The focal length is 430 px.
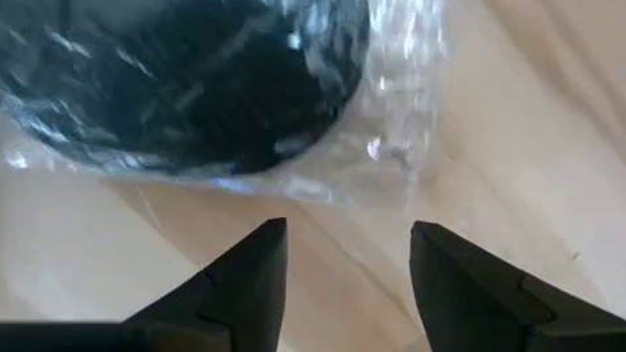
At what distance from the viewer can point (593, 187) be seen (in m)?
0.135

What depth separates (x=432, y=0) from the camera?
0.377ft

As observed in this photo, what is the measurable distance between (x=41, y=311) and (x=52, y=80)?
70 millimetres

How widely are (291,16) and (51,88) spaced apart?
2.55 inches

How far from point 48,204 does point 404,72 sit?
0.106 m

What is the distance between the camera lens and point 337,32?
113mm

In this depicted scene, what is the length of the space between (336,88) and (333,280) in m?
0.059

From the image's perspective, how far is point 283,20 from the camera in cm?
11.0

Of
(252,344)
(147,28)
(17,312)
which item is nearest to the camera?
(252,344)

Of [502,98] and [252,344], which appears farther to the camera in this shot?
[502,98]

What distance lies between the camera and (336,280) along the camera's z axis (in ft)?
0.445

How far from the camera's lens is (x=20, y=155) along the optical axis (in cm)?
11.6

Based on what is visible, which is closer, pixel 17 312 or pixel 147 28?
pixel 147 28

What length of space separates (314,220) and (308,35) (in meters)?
0.053

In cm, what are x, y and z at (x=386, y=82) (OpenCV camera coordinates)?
(2.1, -2.6, 12.0)

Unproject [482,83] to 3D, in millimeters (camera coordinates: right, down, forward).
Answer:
(48, -26, 122)

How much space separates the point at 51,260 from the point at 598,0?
6.81 inches

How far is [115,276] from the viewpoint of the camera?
0.421 feet

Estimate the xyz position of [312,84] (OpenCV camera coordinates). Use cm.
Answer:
(0.0, -2.4, 11.5)

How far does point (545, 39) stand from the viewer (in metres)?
0.121

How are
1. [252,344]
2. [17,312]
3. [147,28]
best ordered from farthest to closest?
[17,312] > [147,28] > [252,344]

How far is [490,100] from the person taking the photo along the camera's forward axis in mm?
124
